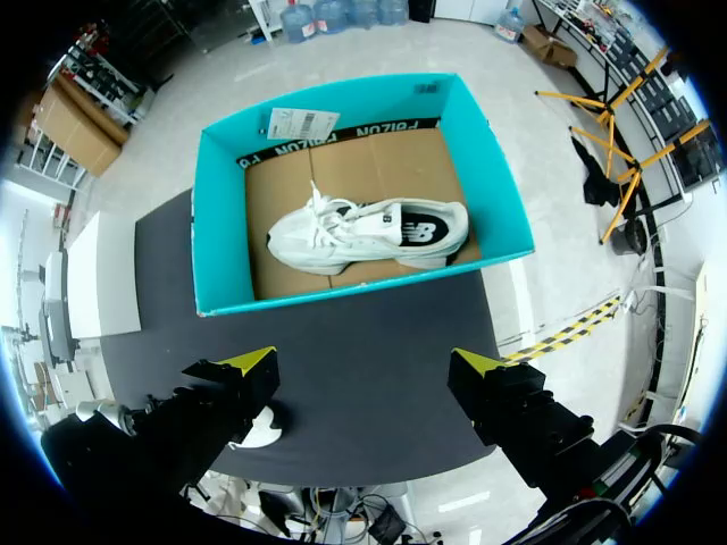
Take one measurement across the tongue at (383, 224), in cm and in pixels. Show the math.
Physical span ≈ 5.8 cm
Edges: (353, 224), (400, 224)
Span in pixels = 400 − 353 = 47 px
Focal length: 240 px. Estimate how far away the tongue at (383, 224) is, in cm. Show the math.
Depth = focal length × physical span / span in pixels = 240 × 5.8 / 47 = 29.6 cm
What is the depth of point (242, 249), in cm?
37.2
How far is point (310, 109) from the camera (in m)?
0.303
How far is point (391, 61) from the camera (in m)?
0.477
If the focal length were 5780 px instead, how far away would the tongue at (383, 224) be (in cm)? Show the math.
Depth = focal length × physical span / span in pixels = 5780 × 5.8 / 47 = 713.3 cm
